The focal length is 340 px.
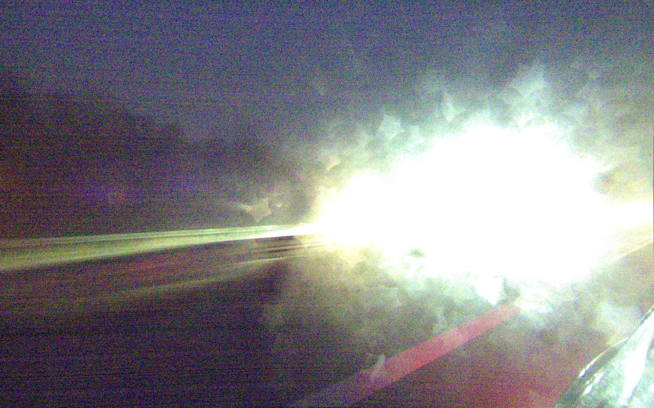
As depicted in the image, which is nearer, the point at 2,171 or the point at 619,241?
the point at 619,241

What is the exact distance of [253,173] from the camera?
38394 millimetres

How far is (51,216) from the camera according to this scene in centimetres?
2035

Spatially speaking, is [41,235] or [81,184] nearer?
[41,235]

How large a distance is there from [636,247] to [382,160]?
46.1m

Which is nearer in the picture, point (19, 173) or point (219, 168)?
point (19, 173)

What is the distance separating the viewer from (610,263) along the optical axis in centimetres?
819

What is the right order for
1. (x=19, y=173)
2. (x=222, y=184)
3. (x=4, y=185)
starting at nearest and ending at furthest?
(x=4, y=185)
(x=19, y=173)
(x=222, y=184)

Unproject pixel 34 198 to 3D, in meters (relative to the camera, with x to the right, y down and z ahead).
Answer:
(-18.44, -0.10, 21.66)

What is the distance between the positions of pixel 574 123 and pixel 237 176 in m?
33.0

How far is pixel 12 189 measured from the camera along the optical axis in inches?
831

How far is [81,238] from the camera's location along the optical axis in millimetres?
17496

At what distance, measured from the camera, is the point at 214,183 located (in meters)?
37.4

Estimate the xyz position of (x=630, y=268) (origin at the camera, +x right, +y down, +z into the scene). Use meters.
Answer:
(6.92, 1.48, 7.61)

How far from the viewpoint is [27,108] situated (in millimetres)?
24196

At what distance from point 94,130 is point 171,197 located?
7.46m

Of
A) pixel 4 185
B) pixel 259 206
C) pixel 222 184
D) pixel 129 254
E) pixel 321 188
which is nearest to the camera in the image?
pixel 129 254

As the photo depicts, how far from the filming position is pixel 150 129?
1201 inches

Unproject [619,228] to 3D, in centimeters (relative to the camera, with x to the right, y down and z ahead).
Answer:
(1592, 148, 1816)

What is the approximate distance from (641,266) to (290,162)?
114 ft

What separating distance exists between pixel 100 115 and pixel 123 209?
656 cm

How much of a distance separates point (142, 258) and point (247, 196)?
94.1 ft

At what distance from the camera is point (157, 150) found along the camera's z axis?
3094cm
